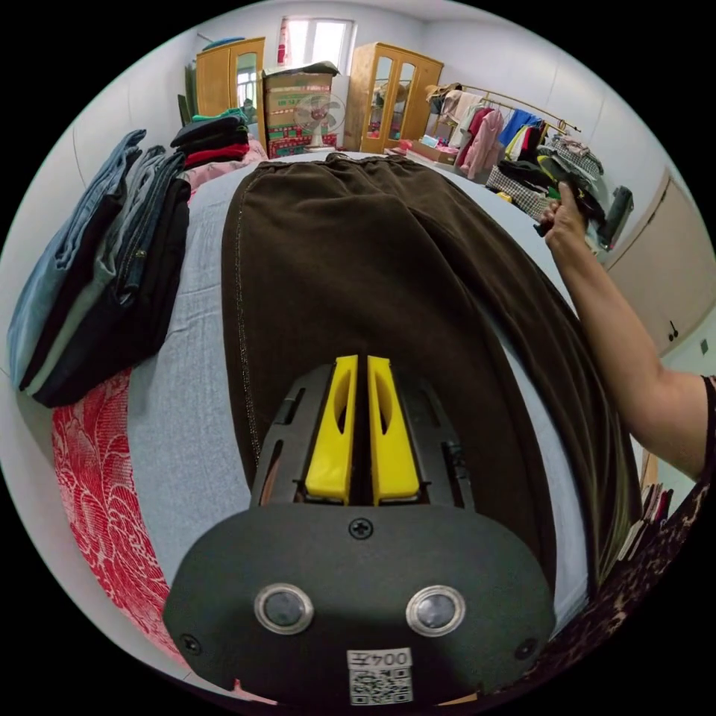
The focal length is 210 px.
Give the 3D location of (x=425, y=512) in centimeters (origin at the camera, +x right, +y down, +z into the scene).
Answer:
(1.8, 4.1, 4.9)

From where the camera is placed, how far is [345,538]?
0.044 m

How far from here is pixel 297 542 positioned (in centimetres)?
4.2

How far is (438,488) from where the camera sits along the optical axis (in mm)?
61

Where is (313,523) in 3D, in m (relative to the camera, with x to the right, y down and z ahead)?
(-0.013, 0.043, 0.047)

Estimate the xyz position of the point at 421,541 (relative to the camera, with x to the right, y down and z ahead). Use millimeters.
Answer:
(16, 47, 43)

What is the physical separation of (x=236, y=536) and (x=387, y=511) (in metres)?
0.044

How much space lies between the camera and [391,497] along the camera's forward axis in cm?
6.2

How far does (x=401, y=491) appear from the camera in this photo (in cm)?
6.2

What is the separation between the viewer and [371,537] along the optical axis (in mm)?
44

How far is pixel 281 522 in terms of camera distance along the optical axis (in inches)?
1.82

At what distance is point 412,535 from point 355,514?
1.6 centimetres

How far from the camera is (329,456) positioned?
0.236 ft

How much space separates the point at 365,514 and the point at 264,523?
2.9 cm

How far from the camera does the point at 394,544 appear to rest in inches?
1.67
